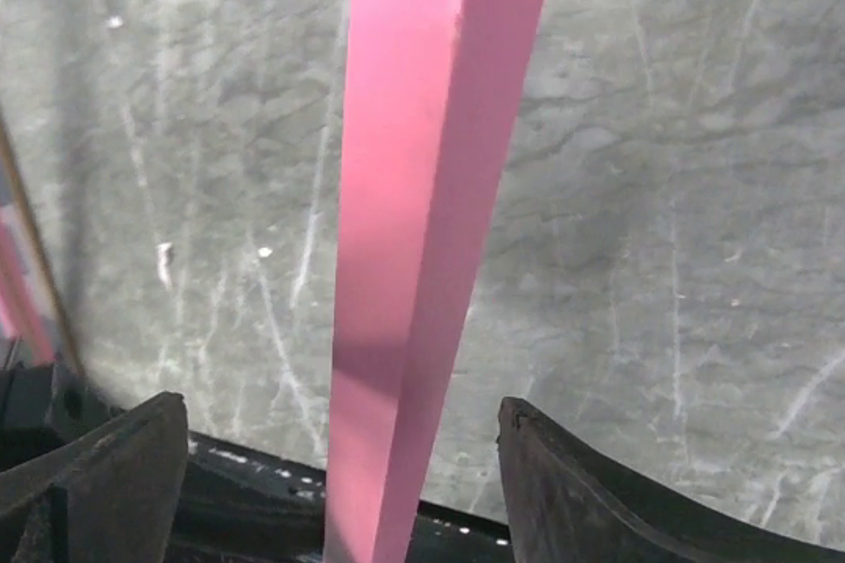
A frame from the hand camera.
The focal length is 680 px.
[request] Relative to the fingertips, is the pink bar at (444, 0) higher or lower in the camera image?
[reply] Higher.
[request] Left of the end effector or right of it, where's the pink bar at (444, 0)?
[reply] Right.
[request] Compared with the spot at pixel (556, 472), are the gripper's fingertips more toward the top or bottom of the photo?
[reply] Top.
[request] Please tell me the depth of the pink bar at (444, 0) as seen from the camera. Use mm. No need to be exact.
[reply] About 102 millimetres.
